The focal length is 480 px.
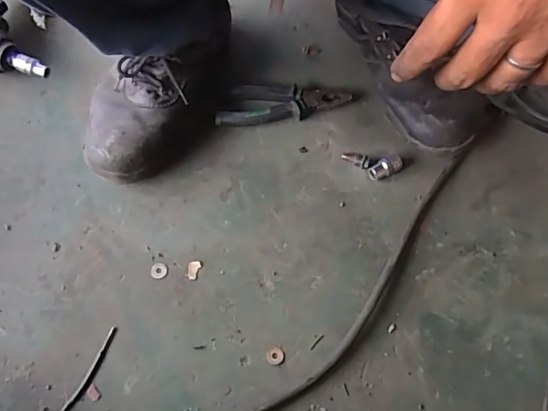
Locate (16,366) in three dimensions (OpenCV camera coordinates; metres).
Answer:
(-0.267, 0.167, 0.496)

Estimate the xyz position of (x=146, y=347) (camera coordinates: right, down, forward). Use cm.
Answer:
(-13.5, 15.1, 50.6)

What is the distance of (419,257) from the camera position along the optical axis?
56.0 centimetres

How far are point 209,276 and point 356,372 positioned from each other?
0.622ft

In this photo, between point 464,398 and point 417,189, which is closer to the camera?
point 464,398

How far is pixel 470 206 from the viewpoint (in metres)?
0.58

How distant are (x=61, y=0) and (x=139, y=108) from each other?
0.21 meters

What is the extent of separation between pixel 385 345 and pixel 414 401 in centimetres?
6.2

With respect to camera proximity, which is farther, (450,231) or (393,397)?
(450,231)

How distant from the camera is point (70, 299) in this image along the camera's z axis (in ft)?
1.73

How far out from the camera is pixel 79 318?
51.8 centimetres

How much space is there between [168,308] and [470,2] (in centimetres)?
41.7

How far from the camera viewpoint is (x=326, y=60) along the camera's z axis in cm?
66.5

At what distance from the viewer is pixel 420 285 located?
54.6cm

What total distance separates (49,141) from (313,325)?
39.9 centimetres

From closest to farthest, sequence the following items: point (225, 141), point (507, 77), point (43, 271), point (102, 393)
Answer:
point (507, 77), point (102, 393), point (43, 271), point (225, 141)

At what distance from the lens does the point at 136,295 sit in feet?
1.73

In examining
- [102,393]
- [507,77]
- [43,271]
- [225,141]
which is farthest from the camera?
[225,141]

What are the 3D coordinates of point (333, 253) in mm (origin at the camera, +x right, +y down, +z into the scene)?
(70, 56, 555)

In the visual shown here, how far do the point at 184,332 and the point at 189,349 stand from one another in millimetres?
19

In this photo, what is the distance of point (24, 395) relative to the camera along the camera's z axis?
484mm

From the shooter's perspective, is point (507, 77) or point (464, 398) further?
point (464, 398)

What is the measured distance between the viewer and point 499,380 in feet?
1.66
